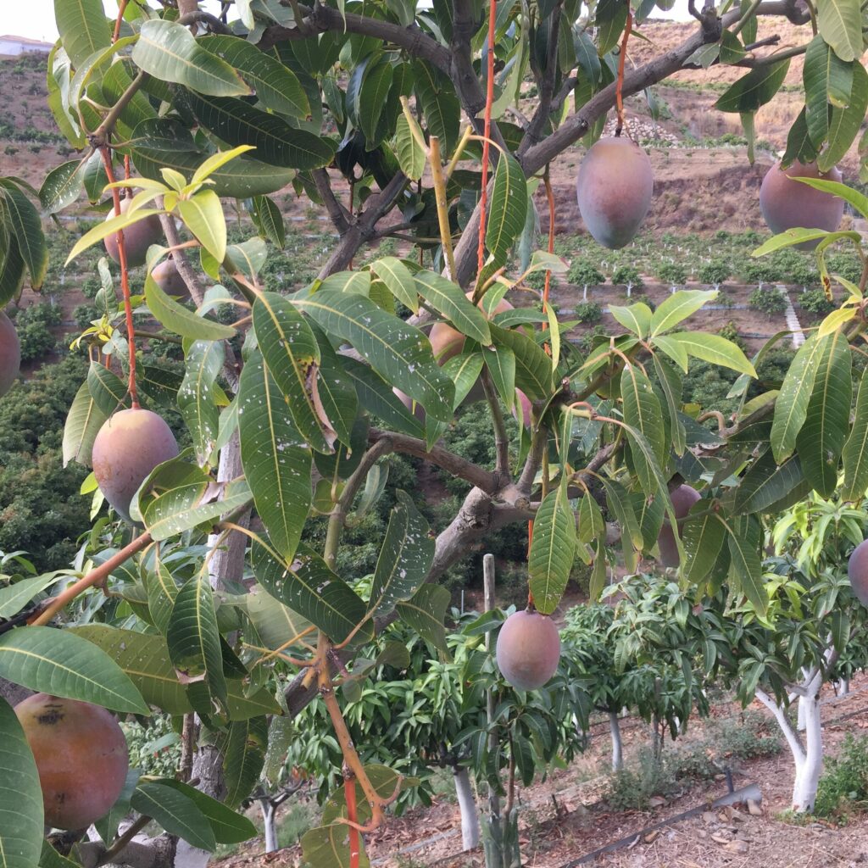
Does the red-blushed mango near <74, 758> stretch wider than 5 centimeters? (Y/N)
Y
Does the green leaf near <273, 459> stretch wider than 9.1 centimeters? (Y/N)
N
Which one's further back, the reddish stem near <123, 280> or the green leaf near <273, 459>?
the reddish stem
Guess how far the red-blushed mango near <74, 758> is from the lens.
about 110.0 centimeters
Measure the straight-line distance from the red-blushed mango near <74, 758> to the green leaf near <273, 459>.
about 32.8 centimeters
